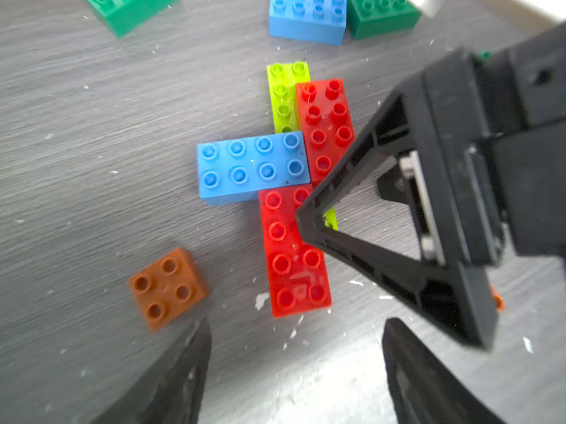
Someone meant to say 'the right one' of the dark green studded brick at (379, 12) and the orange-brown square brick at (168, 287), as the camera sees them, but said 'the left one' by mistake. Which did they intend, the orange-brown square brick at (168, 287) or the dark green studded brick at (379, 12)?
The dark green studded brick
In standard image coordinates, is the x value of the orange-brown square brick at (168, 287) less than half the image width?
Yes
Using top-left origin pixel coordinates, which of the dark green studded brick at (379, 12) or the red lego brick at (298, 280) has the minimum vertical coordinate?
The dark green studded brick
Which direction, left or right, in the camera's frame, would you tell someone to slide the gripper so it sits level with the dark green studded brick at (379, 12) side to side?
Right
